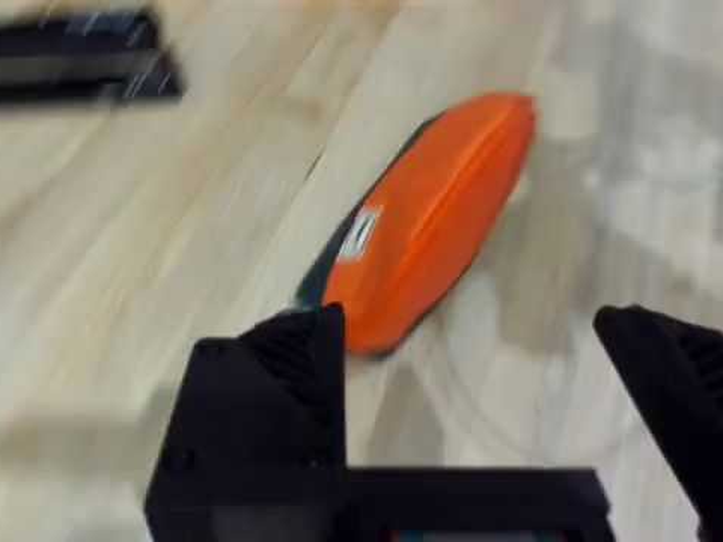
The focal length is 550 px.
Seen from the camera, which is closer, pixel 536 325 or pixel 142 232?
pixel 142 232

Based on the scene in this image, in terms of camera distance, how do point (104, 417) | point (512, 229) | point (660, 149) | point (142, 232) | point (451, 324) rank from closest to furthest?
point (104, 417)
point (142, 232)
point (451, 324)
point (512, 229)
point (660, 149)

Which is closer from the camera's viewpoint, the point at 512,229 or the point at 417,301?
the point at 417,301

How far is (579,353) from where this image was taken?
428mm

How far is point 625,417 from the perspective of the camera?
1.387 feet

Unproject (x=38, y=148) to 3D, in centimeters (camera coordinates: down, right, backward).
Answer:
(-7.8, -20.5, -34.4)

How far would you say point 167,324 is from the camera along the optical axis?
0.332m

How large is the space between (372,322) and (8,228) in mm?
223

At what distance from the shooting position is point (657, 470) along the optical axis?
0.417m

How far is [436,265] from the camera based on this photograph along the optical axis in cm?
32.9

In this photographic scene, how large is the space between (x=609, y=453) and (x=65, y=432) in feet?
1.196

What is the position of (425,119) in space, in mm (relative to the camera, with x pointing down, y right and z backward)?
(-126, 53, -461)

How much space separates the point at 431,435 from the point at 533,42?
39.9cm

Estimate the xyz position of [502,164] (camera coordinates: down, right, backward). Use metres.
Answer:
(-0.069, 0.091, -0.358)

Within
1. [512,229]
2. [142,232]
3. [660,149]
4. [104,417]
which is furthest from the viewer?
[660,149]

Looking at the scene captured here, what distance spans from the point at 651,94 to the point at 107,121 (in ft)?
1.718

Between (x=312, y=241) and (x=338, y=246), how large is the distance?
1.8cm

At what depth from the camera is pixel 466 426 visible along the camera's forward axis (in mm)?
375

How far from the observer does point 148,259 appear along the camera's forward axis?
1.120 feet

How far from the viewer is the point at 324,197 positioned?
0.401m

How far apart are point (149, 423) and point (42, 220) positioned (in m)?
0.140

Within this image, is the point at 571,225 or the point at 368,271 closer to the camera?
the point at 368,271

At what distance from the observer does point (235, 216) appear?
1.221ft
